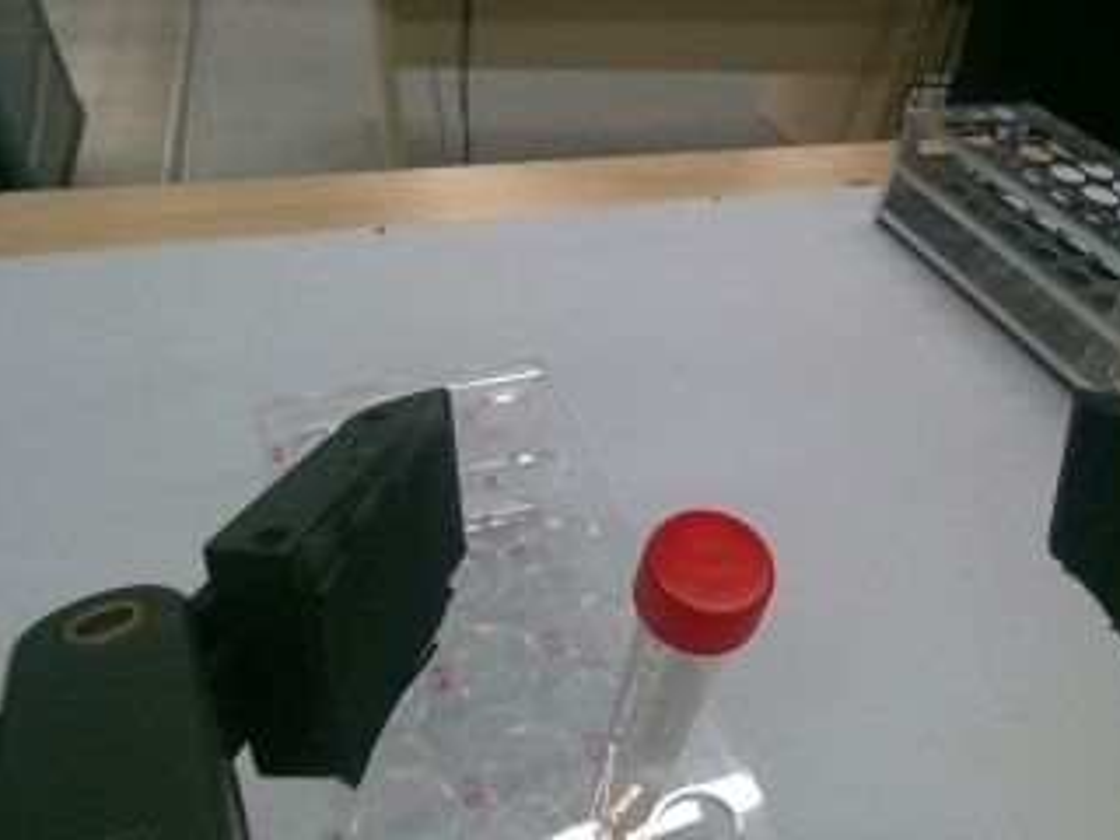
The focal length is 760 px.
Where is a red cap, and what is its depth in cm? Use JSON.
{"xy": [701, 586], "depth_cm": 11.4}
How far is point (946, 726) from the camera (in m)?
0.24
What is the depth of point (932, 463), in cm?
32.9
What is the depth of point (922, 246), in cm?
44.7
